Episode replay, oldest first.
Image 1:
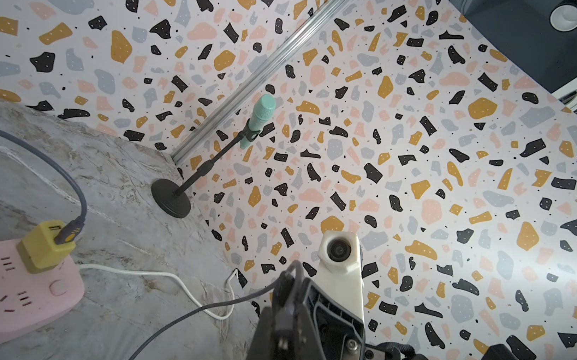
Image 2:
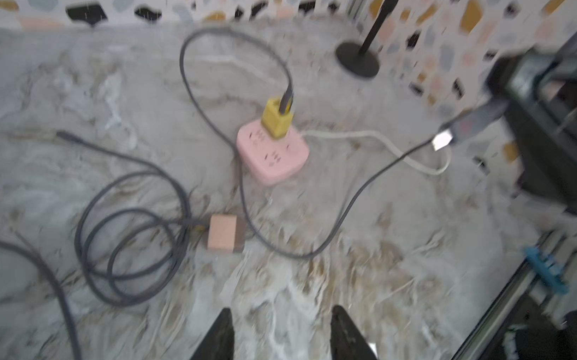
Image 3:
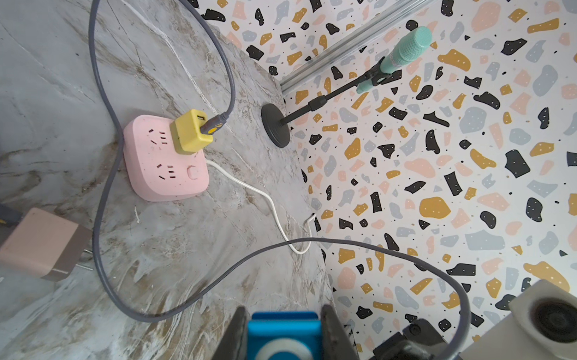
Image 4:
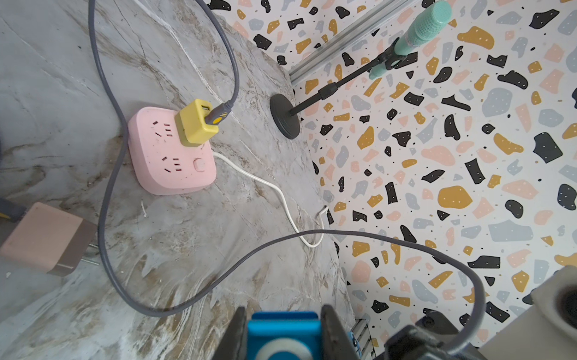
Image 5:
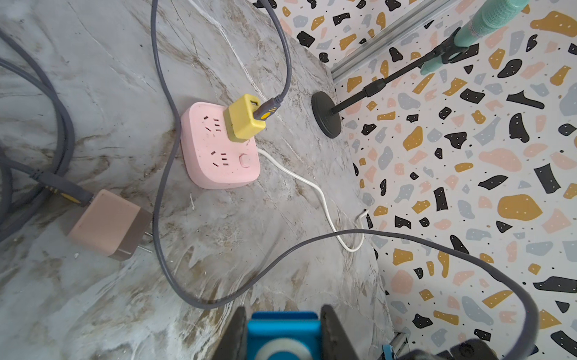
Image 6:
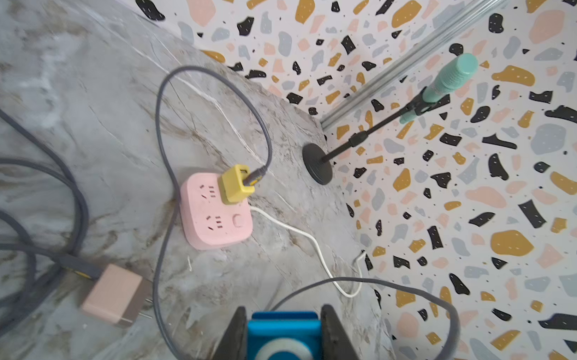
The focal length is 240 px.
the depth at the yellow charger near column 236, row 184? About 31.5cm.
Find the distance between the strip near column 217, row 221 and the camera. About 31.5cm.
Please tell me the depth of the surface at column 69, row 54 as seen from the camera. About 29.3cm.
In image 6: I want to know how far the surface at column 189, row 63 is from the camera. About 44.8cm.
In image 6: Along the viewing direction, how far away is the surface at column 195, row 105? About 41.5cm.
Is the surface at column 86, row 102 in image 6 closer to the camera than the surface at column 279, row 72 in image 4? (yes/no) Yes.
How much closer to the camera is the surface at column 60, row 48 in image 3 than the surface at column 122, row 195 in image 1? 23.9cm.
